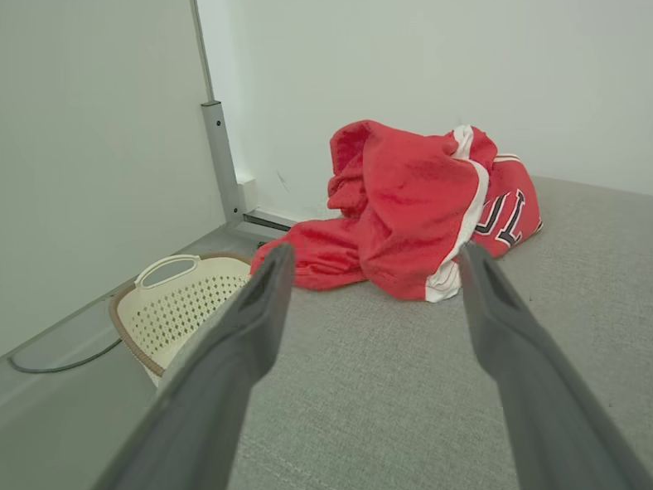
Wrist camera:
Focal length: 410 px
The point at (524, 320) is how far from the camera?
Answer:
I'd say 7.7 centimetres.
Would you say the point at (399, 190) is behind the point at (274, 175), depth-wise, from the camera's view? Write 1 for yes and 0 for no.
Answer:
0
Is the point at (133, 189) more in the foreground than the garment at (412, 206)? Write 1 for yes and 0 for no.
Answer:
0
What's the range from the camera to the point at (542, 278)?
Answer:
31.3 centimetres, roughly.
